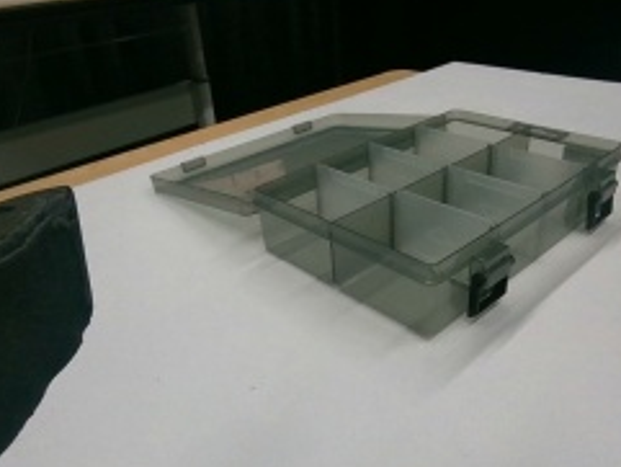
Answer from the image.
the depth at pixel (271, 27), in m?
2.058 m
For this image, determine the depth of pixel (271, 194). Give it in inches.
13.1 in
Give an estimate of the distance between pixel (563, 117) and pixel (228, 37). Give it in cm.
165.5 cm
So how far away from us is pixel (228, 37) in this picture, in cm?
199.2 cm
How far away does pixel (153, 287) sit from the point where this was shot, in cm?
31.9 cm
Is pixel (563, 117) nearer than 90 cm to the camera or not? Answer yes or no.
yes
